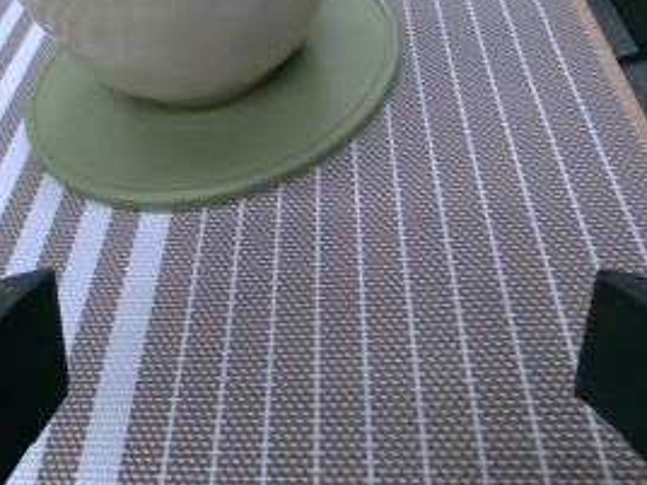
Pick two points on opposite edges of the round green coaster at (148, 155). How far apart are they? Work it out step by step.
True size ≈ 14.5 cm
Edge pixels: (37, 157), (397, 54)
Apparent size = √((397 − 37)² + (157 − 54)²) = 374 px
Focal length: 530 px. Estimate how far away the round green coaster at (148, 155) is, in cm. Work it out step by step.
Depth = focal length × true size ÷ apparent size = 530 × 14.5 ÷ 374 = 20.5 cm
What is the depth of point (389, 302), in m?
0.148
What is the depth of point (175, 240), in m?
0.175
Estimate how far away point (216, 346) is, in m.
0.150
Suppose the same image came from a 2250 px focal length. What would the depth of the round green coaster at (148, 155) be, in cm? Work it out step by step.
Depth = focal length × true size ÷ apparent size = 2250 × 14.5 ÷ 374 = 87.2 cm
